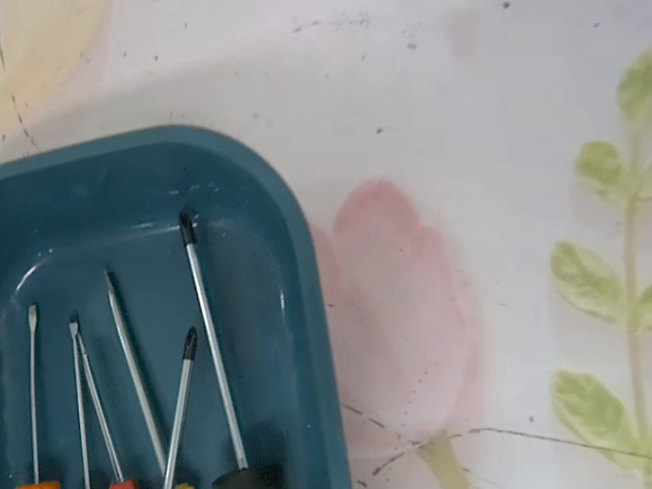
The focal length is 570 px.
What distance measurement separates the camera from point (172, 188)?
0.228 metres

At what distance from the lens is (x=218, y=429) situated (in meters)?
0.232

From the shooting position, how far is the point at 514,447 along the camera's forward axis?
8.97 inches

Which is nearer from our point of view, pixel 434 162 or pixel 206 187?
pixel 206 187

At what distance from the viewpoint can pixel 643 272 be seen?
23.8cm

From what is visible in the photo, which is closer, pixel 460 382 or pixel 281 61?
pixel 460 382

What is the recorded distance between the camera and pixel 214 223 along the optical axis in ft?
0.813

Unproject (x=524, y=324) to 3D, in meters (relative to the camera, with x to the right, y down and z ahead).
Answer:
(0.072, 0.030, 0.236)

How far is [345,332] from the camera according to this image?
239 millimetres

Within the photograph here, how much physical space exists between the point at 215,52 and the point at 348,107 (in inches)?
2.60

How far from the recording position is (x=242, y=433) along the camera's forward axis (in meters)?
0.232

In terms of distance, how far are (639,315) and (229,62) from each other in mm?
187

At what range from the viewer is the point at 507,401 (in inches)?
9.11

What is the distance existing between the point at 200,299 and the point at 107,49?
0.126 metres

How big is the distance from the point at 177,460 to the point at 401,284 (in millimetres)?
116

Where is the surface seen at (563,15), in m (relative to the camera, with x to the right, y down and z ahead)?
(0.087, -0.081, 0.258)

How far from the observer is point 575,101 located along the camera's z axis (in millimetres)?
252

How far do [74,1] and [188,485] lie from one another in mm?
223

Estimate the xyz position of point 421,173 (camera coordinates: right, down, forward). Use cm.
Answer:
(3.5, -2.6, 25.0)

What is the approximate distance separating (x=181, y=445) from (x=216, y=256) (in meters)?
0.078

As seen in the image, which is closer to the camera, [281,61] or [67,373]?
[67,373]
